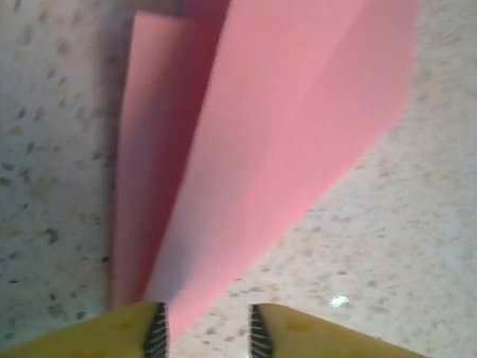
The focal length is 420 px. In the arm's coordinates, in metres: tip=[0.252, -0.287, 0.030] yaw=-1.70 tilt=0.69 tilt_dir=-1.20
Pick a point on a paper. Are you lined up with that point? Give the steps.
Paper: at (259, 94)
Where the gripper would land, going straight down: (163, 289)
Gap right in the picture ≈ 0.031 m
Gap up in the picture ≈ 0.050 m
Picture right, in the arm's axes = (cos(yaw), sin(yaw)) = (cos(-1.70), sin(-1.70)) = (-0.129, -0.992)
Picture up, in the arm's axes = (-sin(yaw), cos(yaw)) = (0.992, -0.129)
Move = gap right × picture right + gap up × picture up = 0.031 × (-0.129, -0.992) + 0.050 × (0.992, -0.129) = (0.046, -0.037) m
Target = tip + move = (0.252, -0.287) + (0.046, -0.037) = (0.298, -0.324) m
Distance to move = √(0.046² + (-0.037)²) = 0.059 m
Lined up (within 0.02 m)? 0.059 ≥ 0.02, so no
